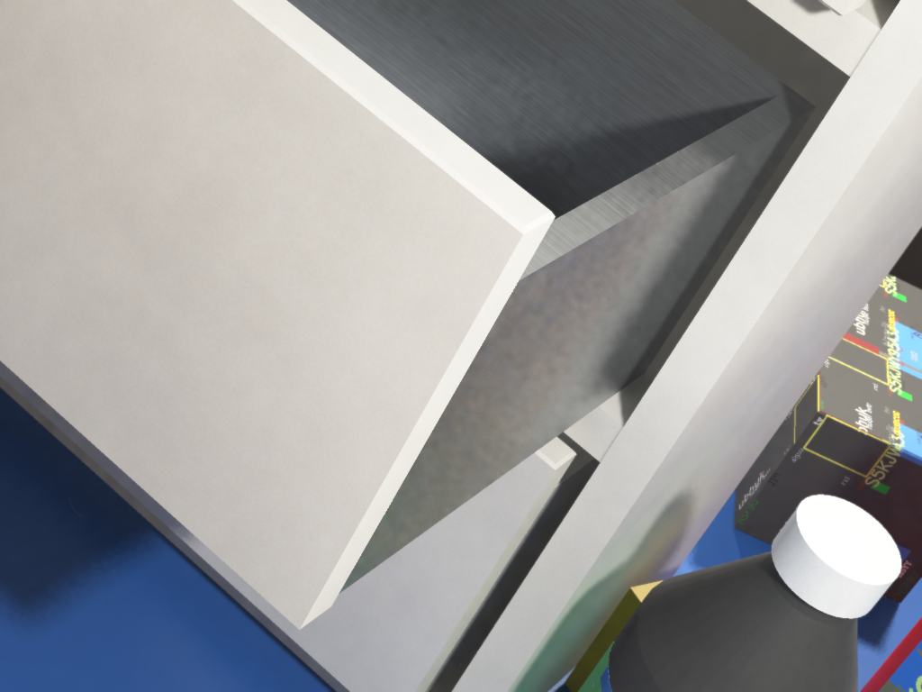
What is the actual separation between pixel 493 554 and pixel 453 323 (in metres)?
0.194

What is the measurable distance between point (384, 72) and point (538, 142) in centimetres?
5.2

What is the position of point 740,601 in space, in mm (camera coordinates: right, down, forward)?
(71, 65, 527)

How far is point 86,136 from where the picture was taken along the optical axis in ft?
1.421

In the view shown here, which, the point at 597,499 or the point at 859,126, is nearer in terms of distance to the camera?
the point at 859,126

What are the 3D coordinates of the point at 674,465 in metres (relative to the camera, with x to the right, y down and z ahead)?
(0.060, 0.033, 0.577)

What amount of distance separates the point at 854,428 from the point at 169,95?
1.352 feet

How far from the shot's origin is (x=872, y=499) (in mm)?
782

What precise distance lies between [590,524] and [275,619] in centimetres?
11.7

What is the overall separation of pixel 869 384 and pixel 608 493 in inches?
10.05

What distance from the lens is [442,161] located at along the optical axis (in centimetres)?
38.7

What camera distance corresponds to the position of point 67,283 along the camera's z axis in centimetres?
45.0

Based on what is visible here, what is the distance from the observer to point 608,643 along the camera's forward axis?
0.678 meters

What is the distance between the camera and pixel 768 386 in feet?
2.044

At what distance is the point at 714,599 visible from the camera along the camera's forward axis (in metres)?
0.532

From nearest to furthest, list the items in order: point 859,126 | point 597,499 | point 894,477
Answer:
point 859,126 → point 597,499 → point 894,477

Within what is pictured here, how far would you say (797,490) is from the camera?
785mm

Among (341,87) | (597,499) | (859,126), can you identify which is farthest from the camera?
(597,499)

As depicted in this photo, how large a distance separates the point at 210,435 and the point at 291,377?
0.095 ft

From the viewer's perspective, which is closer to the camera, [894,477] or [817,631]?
[817,631]

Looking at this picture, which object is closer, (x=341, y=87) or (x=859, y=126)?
(x=341, y=87)

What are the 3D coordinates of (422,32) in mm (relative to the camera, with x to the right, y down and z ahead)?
(-11, -87, 574)

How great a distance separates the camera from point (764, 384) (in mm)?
614
